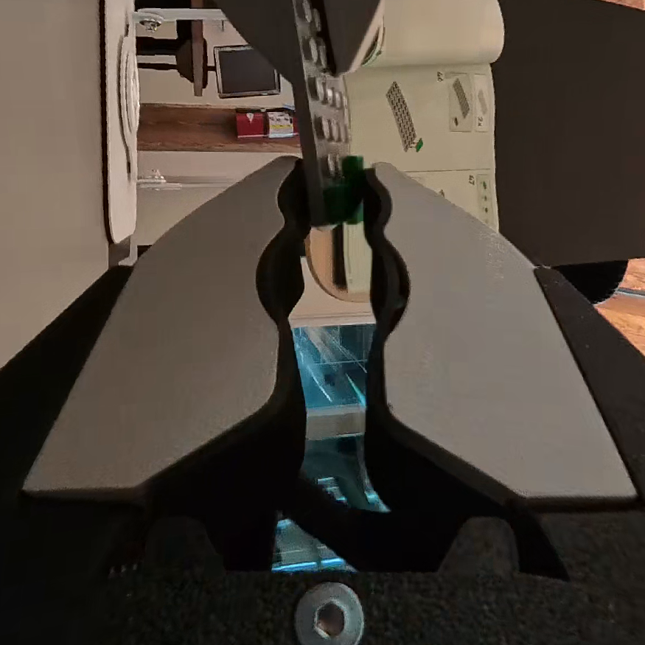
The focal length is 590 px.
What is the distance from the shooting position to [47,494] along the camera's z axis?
0.223ft

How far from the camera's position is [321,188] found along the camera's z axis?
0.382 ft

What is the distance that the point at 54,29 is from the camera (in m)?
0.242

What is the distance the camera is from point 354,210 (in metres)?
0.123

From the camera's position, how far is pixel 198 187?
3.752 m

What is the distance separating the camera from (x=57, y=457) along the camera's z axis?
71mm

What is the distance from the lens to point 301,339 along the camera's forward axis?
420.0 centimetres

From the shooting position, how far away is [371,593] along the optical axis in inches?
2.24
